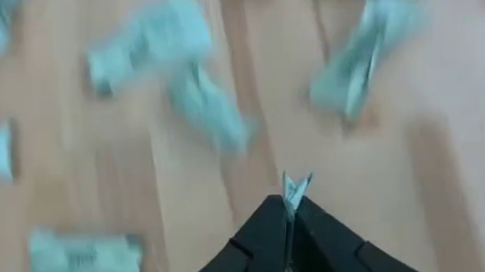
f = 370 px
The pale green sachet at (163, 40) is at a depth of 17 cm.
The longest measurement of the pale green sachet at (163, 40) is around 6 cm.
